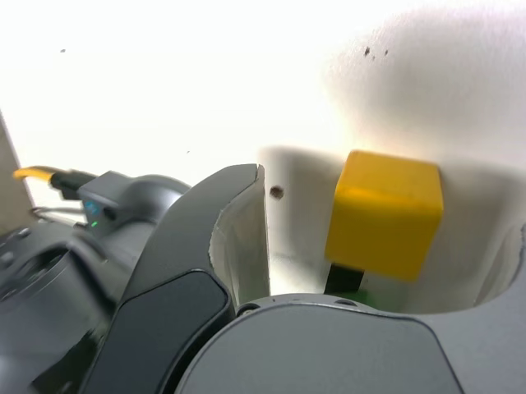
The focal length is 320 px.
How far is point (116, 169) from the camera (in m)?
0.234
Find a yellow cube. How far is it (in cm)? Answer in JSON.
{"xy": [388, 207], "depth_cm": 12.4}
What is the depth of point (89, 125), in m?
0.222
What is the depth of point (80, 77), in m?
0.204
